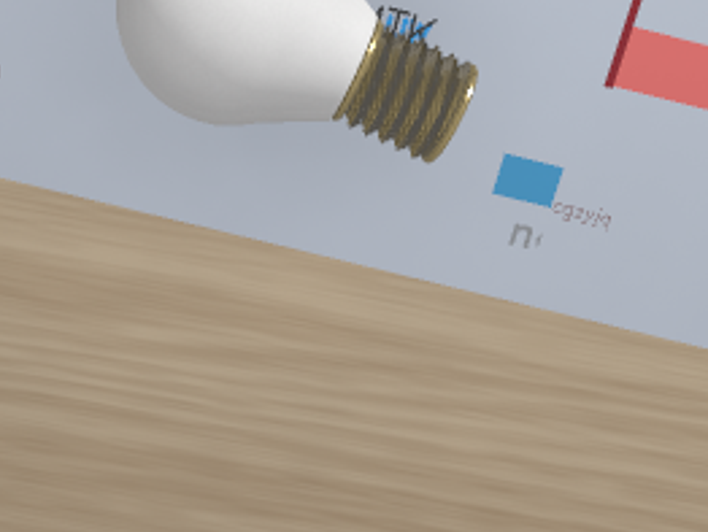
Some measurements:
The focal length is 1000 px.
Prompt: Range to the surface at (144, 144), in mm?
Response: 262 millimeters

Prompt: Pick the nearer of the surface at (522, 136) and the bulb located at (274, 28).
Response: the bulb located at (274, 28)

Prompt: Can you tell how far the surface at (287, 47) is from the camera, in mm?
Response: 213 millimeters

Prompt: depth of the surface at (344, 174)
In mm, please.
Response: 267 millimeters

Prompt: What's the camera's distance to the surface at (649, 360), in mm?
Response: 286 millimeters

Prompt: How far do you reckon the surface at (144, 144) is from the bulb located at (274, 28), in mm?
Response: 68 millimeters

